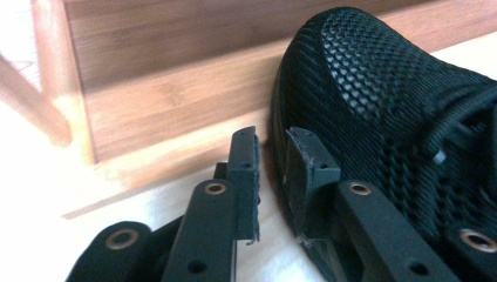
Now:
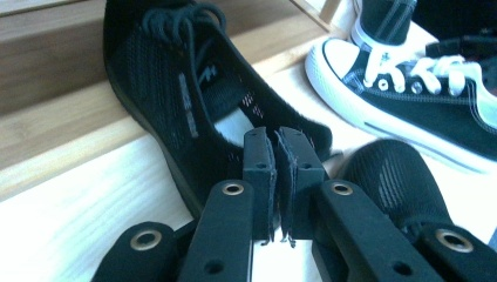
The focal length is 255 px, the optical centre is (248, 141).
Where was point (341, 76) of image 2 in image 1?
out of view
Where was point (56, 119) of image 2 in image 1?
[212, 85]
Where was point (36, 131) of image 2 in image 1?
[189, 97]
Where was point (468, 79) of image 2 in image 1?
out of view
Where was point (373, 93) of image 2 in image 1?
out of view
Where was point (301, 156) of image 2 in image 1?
on the gripper
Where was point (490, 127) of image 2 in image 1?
out of view
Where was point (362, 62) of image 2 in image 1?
out of view
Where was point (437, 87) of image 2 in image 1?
out of view
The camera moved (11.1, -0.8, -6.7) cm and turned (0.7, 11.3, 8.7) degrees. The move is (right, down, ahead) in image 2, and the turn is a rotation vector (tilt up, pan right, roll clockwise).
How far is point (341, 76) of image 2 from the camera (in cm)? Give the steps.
In image 1: out of view, so can't triangulate
Estimated depth ≈ 27.7 cm
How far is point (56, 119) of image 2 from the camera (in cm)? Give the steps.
In image 1: (212, 85)
Lens distortion: small
Corrected for the turn = (212, 85) rotated by (-0.7, -11.3, -8.7) degrees = (150, 96)
Disparity in x = 150 - 56 = 94 px
Pixels from centre = 150 - 248 = -98 px
Depth = (focal length * move right - pixels from centre * move ahead) / disparity = (255 * 11.1 - (-98) * (-6.7)) / 94 = (2830.5 - 656.6) / 94 = 2173.9 / 94 = 23.1 cm
